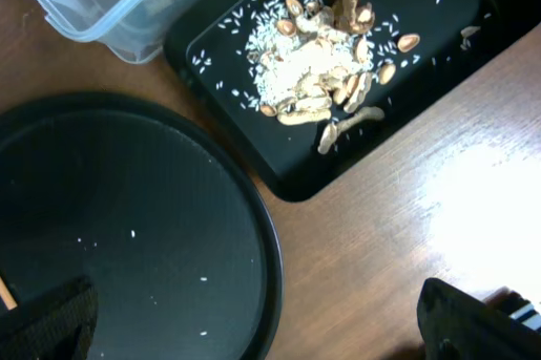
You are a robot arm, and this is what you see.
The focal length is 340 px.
Tell me if the black rectangular tray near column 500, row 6 is further right than the fingers.
Answer:
yes
Is the black rectangular tray still farther away than 0.3 m along the line the tool tip is pointing?
Answer:
no
Estimate the vertical offset, in the tool frame, from the end-effector axis to the black rectangular tray.
Answer:
0.08 m up
